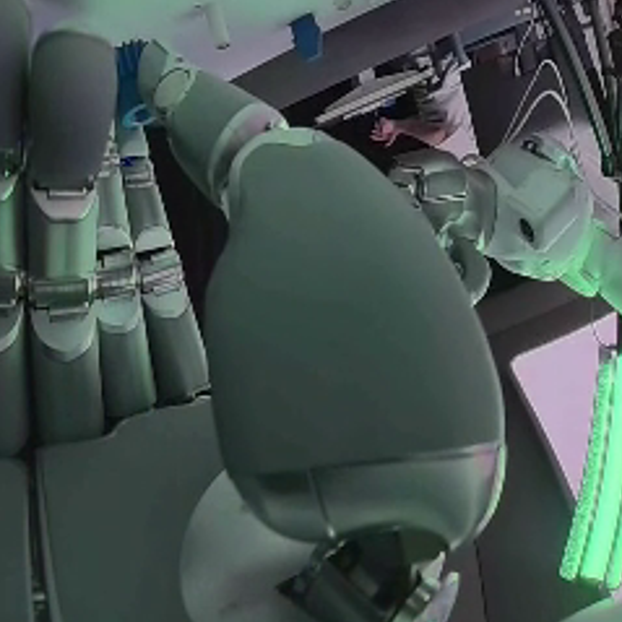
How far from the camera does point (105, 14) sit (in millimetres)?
101

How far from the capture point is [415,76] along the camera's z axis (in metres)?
1.37

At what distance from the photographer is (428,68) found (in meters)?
1.37

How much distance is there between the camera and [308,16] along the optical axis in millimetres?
204

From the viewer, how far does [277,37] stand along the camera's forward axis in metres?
0.23

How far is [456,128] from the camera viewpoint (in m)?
1.61

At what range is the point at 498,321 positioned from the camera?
8.700ft

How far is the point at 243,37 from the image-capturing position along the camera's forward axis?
20.0 centimetres
